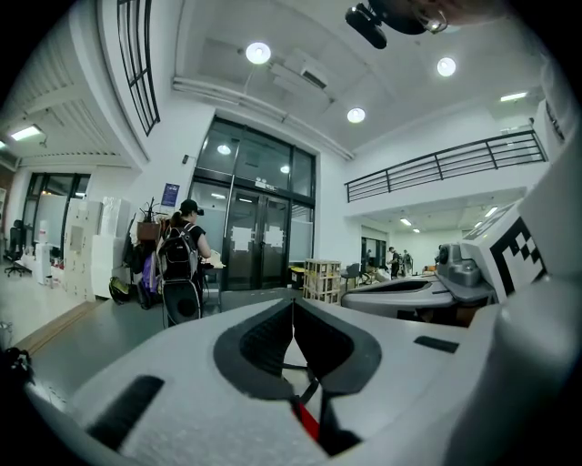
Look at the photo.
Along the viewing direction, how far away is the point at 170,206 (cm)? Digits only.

207.4

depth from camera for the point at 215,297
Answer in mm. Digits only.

2104

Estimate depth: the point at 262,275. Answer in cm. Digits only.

330.5

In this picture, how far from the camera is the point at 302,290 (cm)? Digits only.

338.4

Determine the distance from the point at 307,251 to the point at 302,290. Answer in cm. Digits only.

120.2

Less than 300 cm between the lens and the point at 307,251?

no

